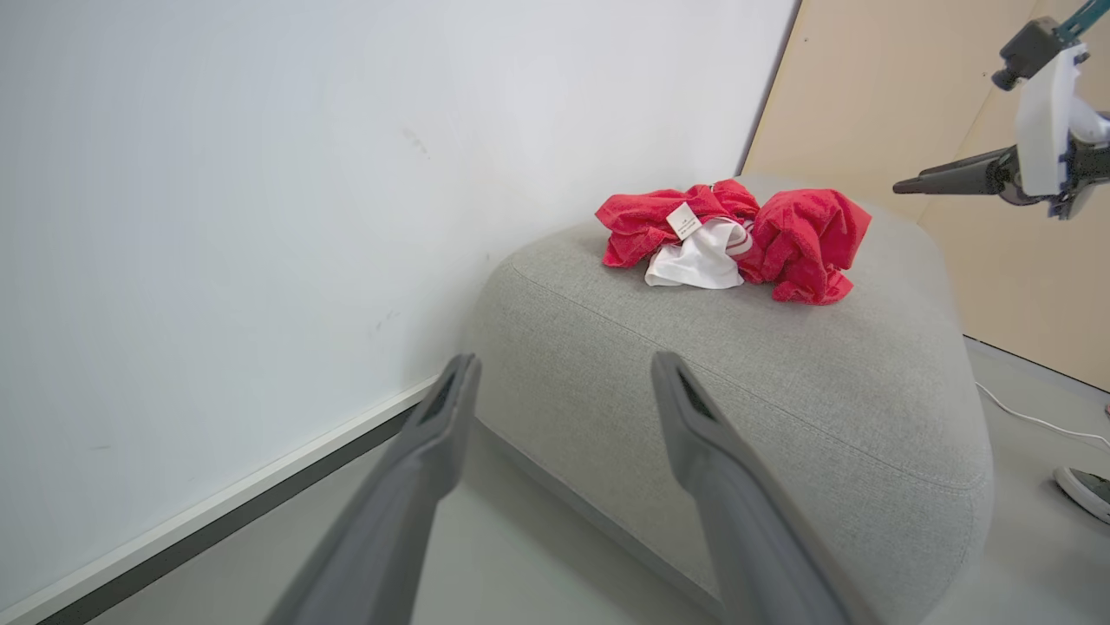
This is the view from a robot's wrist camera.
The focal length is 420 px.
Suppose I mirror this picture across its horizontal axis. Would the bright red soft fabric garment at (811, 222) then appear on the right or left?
Right

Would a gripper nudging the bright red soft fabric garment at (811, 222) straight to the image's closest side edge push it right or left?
Right

